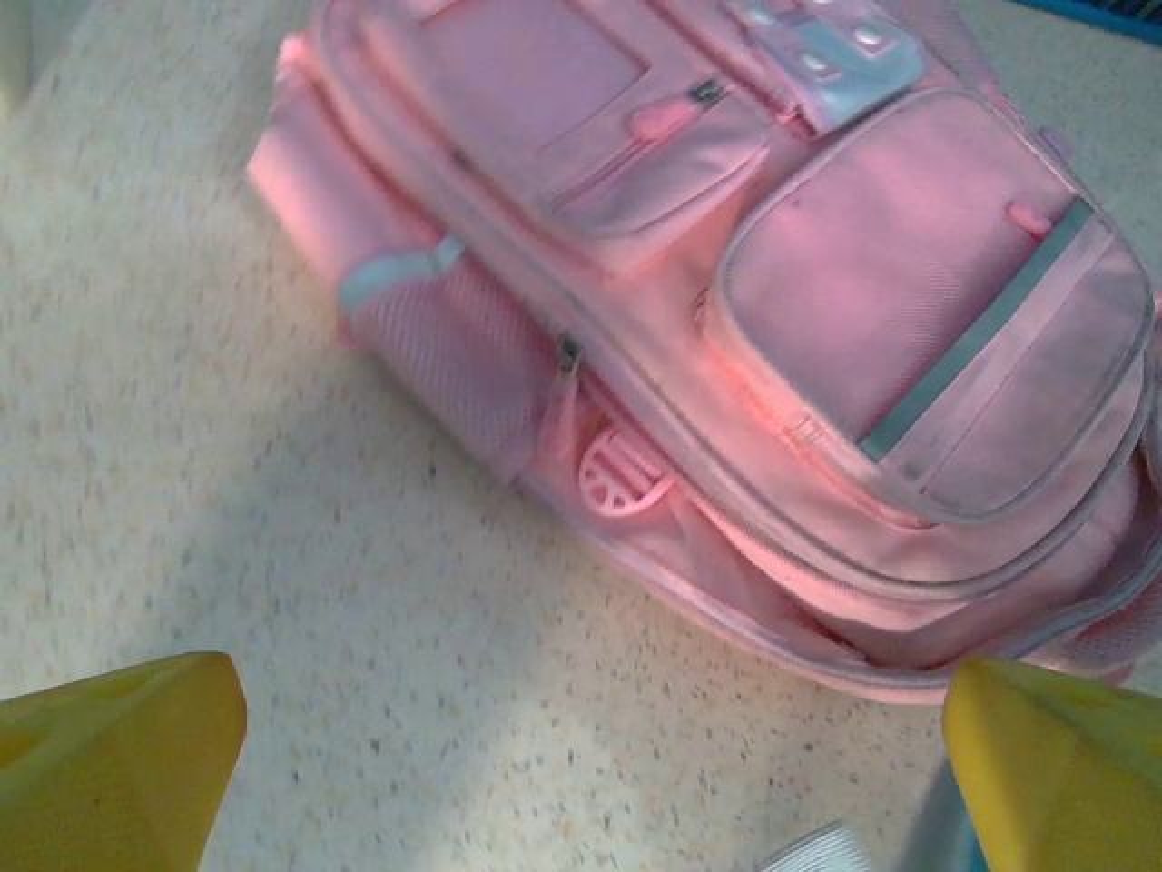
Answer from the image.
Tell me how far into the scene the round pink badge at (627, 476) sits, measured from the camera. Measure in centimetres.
26.7 centimetres
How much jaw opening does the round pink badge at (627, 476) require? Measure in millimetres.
32 millimetres
